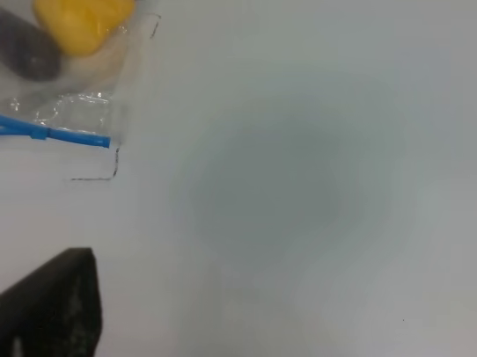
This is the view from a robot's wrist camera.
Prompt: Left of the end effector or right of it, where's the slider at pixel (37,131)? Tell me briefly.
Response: Left!

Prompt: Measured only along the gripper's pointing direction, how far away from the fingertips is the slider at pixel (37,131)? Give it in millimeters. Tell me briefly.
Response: 326mm along the approach axis.

